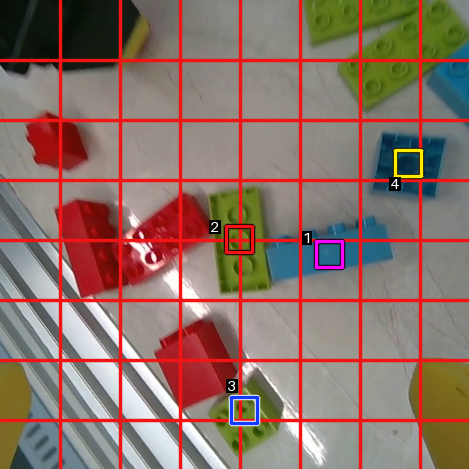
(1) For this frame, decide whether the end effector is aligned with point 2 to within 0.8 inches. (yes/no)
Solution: no
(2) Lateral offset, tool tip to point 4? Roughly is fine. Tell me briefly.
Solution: About 4 inches right.
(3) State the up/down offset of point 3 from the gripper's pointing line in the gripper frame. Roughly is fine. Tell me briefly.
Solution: Roughly 5 inches down.
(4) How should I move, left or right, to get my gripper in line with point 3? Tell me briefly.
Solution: Right, as far as I can tell.
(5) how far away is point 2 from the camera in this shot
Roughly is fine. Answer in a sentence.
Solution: It's about 9 inches away.
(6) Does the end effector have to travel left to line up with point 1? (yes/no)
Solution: no
